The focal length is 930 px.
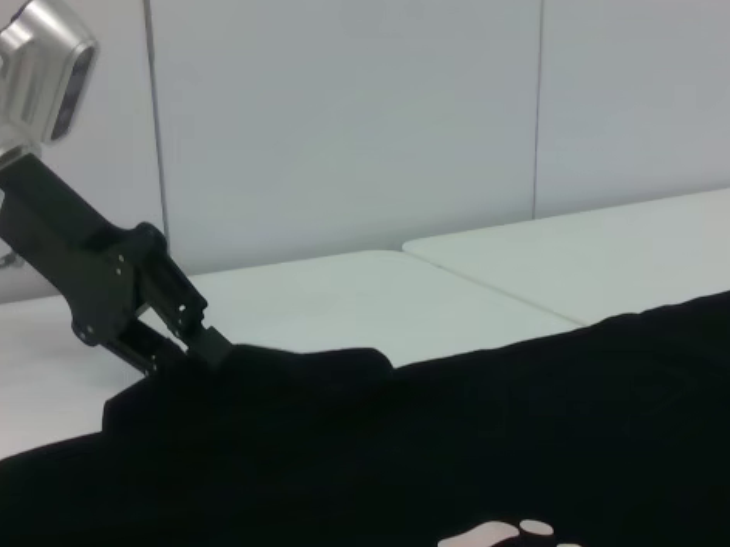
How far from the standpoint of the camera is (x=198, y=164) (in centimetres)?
79.7

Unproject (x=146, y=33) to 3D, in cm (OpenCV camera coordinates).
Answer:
(-17.4, -19.1, 74.7)

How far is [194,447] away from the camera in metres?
0.459

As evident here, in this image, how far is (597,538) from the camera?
0.390 m

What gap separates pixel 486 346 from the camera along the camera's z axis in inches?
24.28

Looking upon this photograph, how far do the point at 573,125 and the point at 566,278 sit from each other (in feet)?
0.868

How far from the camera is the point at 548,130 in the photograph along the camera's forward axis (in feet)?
3.139

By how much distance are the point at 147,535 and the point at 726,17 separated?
878 millimetres

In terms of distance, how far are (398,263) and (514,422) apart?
0.345 m

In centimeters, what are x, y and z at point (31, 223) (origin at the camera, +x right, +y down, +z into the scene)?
(-18.2, -2.8, 51.5)

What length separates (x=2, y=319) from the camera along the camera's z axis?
2.280 feet

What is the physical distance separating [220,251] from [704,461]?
1.593 feet

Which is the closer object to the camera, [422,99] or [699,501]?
[699,501]

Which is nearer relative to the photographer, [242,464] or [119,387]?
[242,464]

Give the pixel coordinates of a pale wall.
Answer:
[480, 45]

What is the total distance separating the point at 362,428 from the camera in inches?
19.12

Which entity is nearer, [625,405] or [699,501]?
[699,501]

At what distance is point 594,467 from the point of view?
44.9cm
